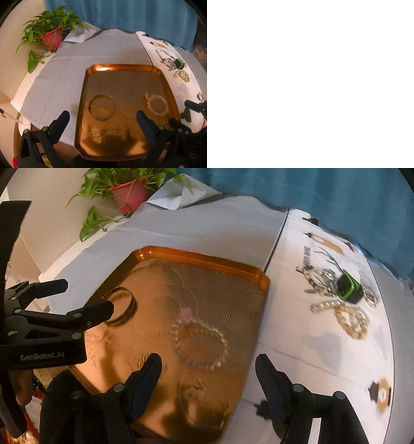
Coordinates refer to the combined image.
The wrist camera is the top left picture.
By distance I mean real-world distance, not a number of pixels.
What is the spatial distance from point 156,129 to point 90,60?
0.959ft

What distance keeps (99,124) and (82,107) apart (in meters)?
0.055

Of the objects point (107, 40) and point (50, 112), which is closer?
point (50, 112)

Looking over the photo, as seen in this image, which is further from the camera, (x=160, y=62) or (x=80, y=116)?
(x=160, y=62)

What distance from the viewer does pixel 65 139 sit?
5.50 inches

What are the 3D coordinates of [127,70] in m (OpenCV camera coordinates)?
(0.079, -0.057, 0.245)

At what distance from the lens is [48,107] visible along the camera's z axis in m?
0.189

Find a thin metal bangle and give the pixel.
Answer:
[102,107]

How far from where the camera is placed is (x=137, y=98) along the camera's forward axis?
0.606ft

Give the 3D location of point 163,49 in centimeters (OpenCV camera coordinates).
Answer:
(36.6, -23.4, 33.7)

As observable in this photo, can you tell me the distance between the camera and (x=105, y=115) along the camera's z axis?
0.169 m

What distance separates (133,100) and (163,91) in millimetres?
106

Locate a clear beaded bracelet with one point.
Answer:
[157, 104]

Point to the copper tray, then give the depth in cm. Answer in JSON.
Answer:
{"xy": [123, 67], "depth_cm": 24.5}

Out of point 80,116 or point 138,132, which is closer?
point 138,132

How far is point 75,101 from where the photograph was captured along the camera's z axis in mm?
195

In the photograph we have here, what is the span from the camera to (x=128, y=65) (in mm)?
243

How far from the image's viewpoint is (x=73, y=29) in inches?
12.56

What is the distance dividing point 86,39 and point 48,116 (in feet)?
1.488

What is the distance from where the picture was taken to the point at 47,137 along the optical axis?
0.049 metres
